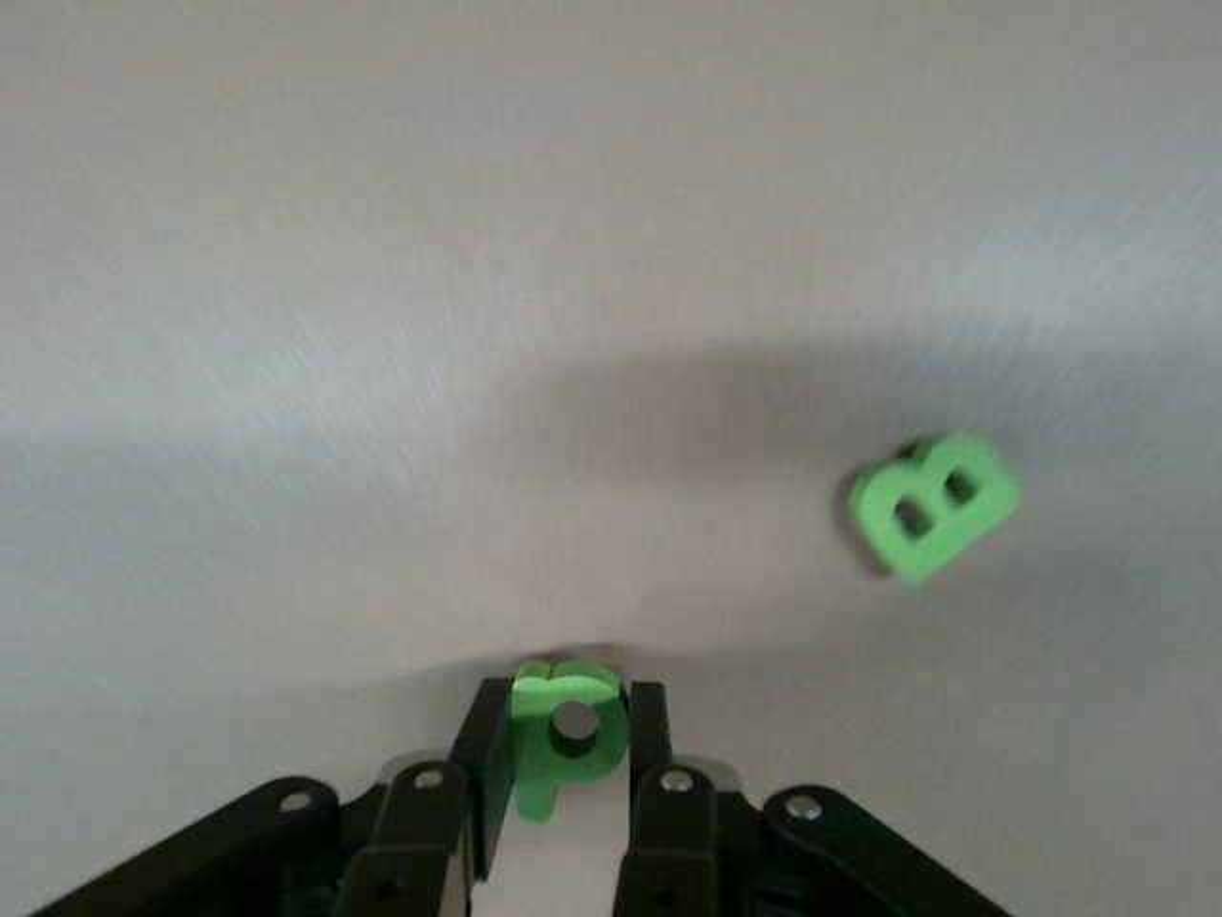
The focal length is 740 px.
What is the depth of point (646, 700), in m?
0.15
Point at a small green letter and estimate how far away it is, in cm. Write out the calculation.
Location: (923, 507)
Edges: (871, 543), (994, 451)
Apparent span = sqrt((994 - 871)**2 + (543 - 451)**2) = 154 px
Real span ~ 3.3 cm
Depth = focal length * real span / apparent span = 740 * 3.3 / 154 = 15.9 cm
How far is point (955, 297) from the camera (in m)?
0.16
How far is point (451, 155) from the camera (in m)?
0.16
